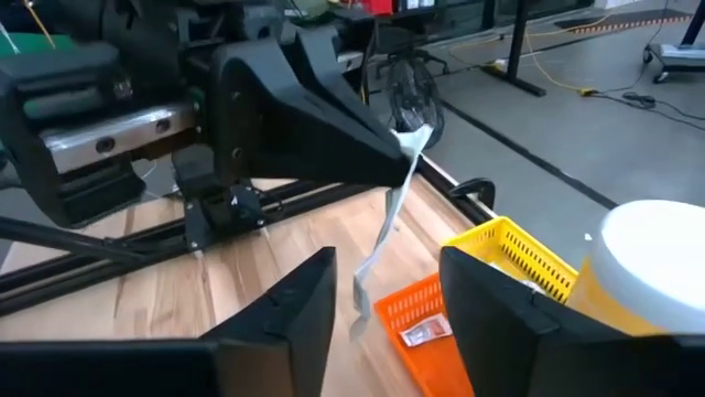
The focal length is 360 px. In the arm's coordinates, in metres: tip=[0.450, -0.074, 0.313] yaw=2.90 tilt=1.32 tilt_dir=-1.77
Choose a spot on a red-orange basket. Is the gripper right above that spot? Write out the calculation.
Red-orange basket: pixel (432, 358)
Where the gripper would land: below the image
Error right in the image ≈ 0.033 m
Error up in the image ≈ 0.147 m
Image right, in the arm's axes = (cos(yaw), sin(yaw)) = (cos(2.90), sin(2.90)) = (-0.971, 0.239)
Image up, in the arm's axes = (-sin(yaw), cos(yaw)) = (-0.239, -0.971)
Move = error right × image right + error up × image up = 0.033 × (-0.971, 0.239) + 0.147 × (-0.239, -0.971) = (-0.067, -0.135) m
Target = tip + move = (0.450, -0.074) + (-0.067, -0.135) = (0.383, -0.209) m
Length of the move = √((-0.067)² + (-0.135)²) = 0.151 m
Lined up (within 0.02 m)? 0.151 ≥ 0.02, so no
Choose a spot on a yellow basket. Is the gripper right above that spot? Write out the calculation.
Yellow basket: pixel (496, 242)
Where the gripper would land: below the image
Error right in the image ≈ 0.148 m
Error up in the image ≈ 0.302 m
Image right, in the arm's axes = (cos(yaw), sin(yaw)) = (cos(2.90), sin(2.90)) = (-0.971, 0.239)
Image up, in the arm's axes = (-sin(yaw), cos(yaw)) = (-0.239, -0.971)
Move = error right × image right + error up × image up = 0.148 × (-0.971, 0.239) + 0.302 × (-0.239, -0.971) = (-0.216, -0.258) m
Target = tip + move = (0.450, -0.074) + (-0.216, -0.258) = (0.234, -0.332) m
Length of the move = √((-0.216)² + (-0.258)²) = 0.336 m
Lined up (within 0.02 m)? 0.336 ≥ 0.02, so no
